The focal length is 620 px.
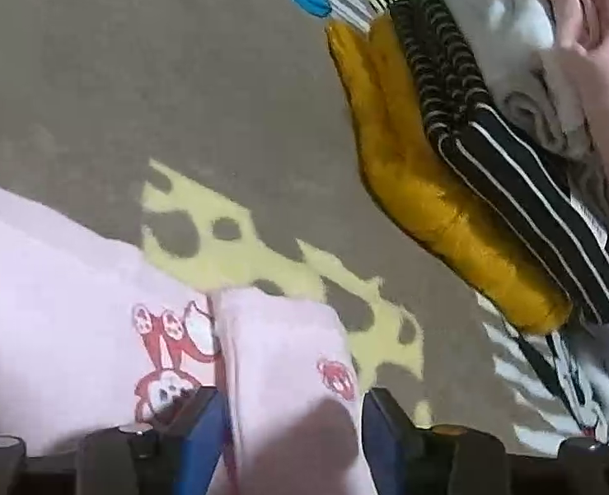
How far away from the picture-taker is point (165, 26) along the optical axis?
0.246 meters

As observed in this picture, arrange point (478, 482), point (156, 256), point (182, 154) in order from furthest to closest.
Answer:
1. point (182, 154)
2. point (156, 256)
3. point (478, 482)

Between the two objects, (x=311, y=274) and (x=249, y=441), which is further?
(x=311, y=274)

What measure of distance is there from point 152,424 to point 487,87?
21.1cm

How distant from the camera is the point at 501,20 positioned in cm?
26.3

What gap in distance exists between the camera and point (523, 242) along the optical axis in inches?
13.01

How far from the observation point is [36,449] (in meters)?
0.109

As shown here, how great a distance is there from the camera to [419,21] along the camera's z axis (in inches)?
13.22

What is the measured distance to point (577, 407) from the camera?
39.3cm

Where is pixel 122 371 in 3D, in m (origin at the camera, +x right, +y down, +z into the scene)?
(-0.042, 0.029, 0.136)

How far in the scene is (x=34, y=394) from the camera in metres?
0.116

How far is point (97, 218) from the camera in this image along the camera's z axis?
16.3cm

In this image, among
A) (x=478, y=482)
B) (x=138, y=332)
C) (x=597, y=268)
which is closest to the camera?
(x=478, y=482)

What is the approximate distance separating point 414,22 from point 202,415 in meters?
0.295

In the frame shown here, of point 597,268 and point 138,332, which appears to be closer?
point 138,332

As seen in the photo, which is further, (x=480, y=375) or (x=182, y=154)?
(x=480, y=375)

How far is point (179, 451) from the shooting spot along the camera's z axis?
0.333ft

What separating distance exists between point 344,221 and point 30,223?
158 mm

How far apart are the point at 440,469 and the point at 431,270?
22.2 cm

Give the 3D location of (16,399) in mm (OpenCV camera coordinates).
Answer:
(-58, 30, 112)

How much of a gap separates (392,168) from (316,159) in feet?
0.129

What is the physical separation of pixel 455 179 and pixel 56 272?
207 mm

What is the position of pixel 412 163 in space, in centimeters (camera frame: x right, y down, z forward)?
(5.2, -4.0, 29.1)
